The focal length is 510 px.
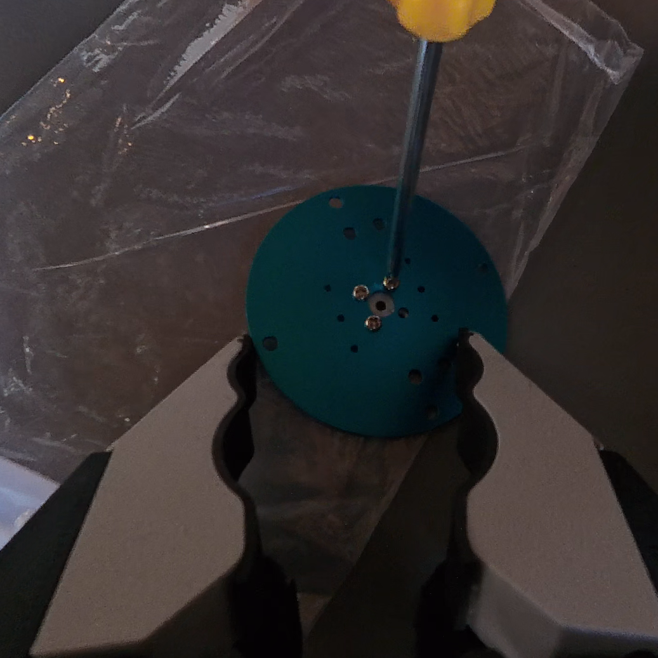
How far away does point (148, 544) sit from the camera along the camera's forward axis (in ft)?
0.24

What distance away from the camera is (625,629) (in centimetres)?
5.7

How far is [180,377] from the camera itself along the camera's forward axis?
0.15 meters

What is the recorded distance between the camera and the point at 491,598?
6.4 cm

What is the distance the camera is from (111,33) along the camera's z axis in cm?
20.2

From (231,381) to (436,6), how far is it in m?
0.08

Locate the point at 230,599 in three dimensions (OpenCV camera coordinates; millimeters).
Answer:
(-13, 37, 66)

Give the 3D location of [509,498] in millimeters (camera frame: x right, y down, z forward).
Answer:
(29, 28, 78)

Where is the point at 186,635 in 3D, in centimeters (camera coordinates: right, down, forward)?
(-1.8, 3.9, 6.2)

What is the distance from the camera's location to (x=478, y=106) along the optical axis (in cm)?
19.1

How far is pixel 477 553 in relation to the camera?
0.07 metres

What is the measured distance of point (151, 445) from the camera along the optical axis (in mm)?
93

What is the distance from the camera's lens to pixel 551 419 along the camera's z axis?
96 mm
